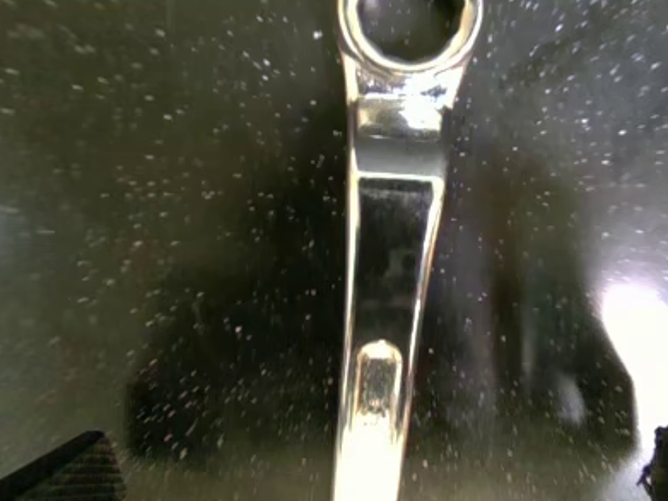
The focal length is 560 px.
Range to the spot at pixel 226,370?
10.6 cm
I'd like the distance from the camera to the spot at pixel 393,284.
9.9 cm
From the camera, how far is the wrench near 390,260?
9.9 cm
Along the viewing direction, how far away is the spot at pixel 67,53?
9.9 cm
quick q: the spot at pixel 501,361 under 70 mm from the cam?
no
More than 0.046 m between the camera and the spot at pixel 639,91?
yes
